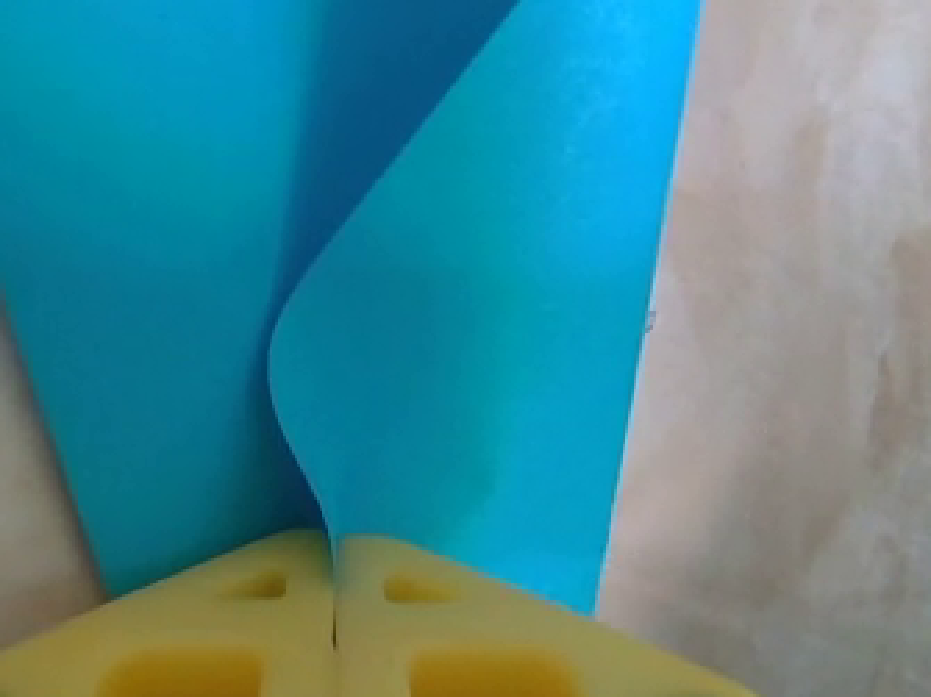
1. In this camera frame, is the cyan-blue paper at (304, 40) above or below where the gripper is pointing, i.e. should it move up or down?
up
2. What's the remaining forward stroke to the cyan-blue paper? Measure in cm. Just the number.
0.8
